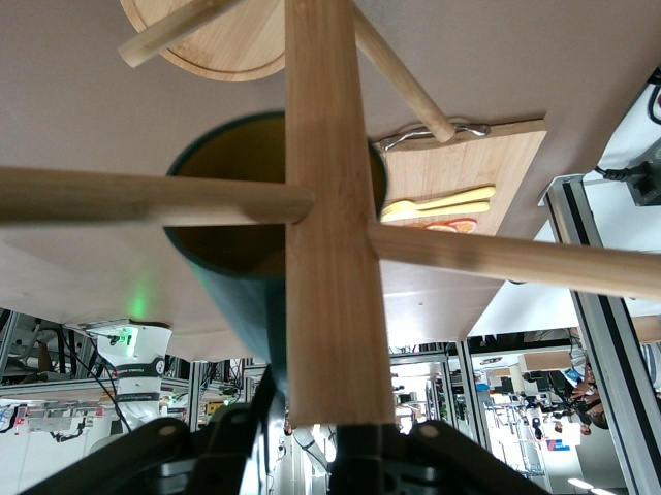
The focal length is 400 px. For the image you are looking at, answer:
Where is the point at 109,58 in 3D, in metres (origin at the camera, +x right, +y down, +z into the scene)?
(-0.186, -0.161, 0.330)

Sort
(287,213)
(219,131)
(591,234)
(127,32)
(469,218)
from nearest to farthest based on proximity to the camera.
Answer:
(287,213) → (219,131) → (127,32) → (591,234) → (469,218)

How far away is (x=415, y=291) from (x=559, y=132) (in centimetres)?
59.1

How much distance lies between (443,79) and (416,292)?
69.0 cm

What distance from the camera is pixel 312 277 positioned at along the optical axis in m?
0.092

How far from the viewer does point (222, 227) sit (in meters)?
0.163

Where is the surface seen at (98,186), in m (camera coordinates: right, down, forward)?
(-0.038, -0.011, 0.065)

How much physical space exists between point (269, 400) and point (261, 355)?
0.050 feet

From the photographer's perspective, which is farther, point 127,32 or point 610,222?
point 610,222

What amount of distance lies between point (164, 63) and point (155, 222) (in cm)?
32.5

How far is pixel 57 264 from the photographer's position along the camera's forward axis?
70.9 centimetres

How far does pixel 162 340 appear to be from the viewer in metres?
1.150

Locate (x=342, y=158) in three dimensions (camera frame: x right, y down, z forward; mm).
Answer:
(2, -24, 103)

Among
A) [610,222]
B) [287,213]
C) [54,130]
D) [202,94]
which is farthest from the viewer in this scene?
[610,222]

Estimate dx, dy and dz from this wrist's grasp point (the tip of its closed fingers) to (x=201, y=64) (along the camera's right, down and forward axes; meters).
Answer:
(-0.099, -0.218, 0.166)

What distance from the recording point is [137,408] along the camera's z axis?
3.482ft

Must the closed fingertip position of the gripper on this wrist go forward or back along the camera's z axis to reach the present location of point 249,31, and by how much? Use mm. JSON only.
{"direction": "forward", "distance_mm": 141}

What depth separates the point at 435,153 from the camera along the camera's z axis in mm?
452

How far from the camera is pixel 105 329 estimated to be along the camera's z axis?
1.102 m

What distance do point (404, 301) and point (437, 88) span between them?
760 mm

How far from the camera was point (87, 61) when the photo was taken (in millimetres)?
332

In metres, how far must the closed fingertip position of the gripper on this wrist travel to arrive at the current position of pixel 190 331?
1.175

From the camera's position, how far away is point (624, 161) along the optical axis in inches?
21.02

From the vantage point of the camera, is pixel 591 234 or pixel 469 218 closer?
pixel 591 234

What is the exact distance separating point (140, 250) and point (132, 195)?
67.6 cm

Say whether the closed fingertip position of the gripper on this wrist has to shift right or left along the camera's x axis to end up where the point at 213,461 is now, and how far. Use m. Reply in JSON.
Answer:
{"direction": "left", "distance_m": 0.018}

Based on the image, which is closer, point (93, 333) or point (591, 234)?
point (591, 234)
